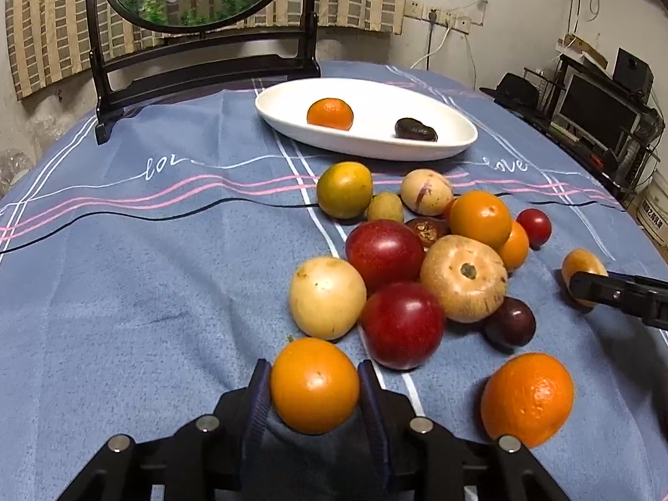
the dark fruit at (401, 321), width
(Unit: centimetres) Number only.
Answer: 3.5
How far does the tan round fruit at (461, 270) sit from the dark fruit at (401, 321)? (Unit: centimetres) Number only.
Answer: 4.3
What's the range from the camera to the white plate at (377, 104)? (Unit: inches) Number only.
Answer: 14.0
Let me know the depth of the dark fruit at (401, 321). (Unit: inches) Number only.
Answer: 4.6
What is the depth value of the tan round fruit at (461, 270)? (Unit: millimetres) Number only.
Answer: 130
